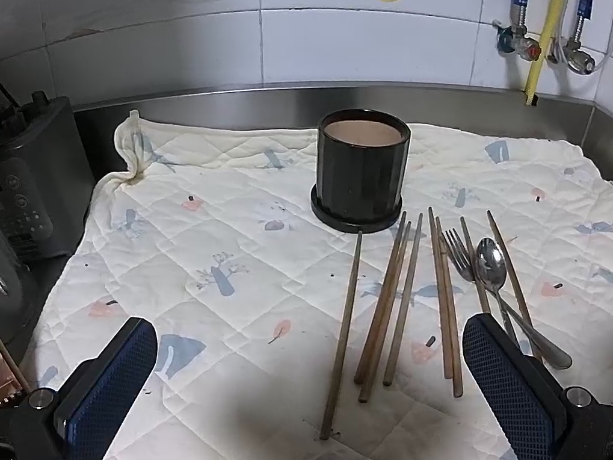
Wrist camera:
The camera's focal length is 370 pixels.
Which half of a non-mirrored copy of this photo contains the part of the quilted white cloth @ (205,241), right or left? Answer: left
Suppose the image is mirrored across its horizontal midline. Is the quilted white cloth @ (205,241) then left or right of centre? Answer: left
